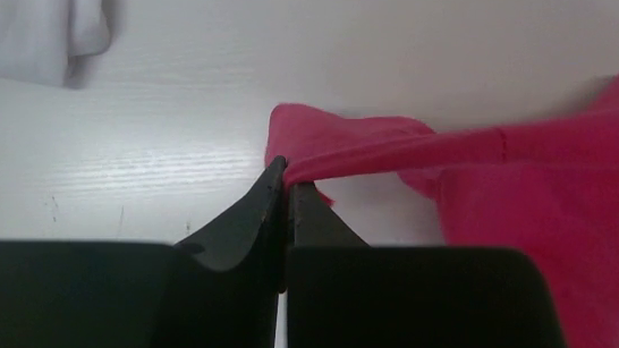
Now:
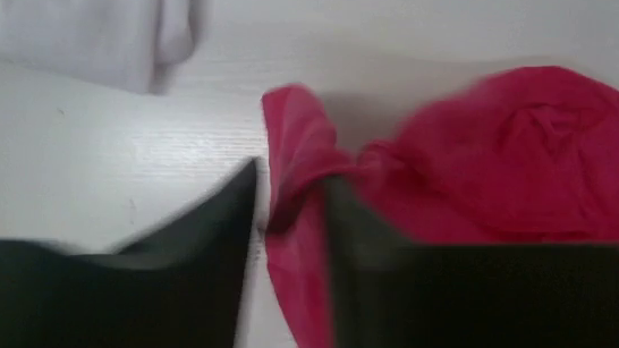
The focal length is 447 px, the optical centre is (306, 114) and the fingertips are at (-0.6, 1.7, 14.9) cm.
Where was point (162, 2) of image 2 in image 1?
out of view
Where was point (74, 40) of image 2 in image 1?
out of view
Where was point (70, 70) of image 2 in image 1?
out of view
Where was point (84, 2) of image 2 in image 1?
out of view
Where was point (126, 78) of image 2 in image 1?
[38, 72]
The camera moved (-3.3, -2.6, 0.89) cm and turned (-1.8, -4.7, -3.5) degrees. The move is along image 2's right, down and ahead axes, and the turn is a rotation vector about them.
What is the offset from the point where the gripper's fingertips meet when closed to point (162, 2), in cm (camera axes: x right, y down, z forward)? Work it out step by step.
In image 1: out of view, so can't triangulate
Depth by eye ≈ 33.2 cm
Right of the camera = (x - centre x) * depth / focal length = (162 - 306) * 33.2 / 447 = -10.7 cm
Down from the camera = (y - centre y) * depth / focal length = (2 - 114) * 33.2 / 447 = -8.3 cm
Offset = (right, down, depth) - fingertips = (-10.7, -8.3, 33.2) - (-0.6, 1.7, 14.9) = (-10.1, -10.0, 18.3) cm
If I closed now, would that point be between the fingertips? no
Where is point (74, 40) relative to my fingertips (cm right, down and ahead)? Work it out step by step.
In image 1: out of view, so can't triangulate
Depth by eye ≈ 31.3 cm
Right of the camera ≈ -16.4 cm
Down from the camera ≈ -5.2 cm
Offset = (right, down, depth) - fingertips = (-16.4, -5.2, 31.3) - (-0.6, 1.7, 14.9) = (-15.8, -6.9, 16.4) cm
If I closed now, would that point be between the fingertips? no
